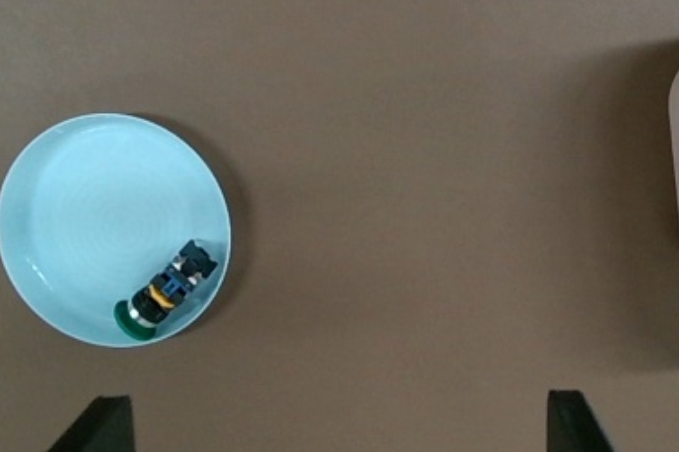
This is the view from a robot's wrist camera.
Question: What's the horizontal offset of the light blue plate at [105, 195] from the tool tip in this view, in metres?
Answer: left: 0.215

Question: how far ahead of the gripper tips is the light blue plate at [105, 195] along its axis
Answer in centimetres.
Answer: 38.7

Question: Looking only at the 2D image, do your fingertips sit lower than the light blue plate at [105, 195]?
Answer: yes

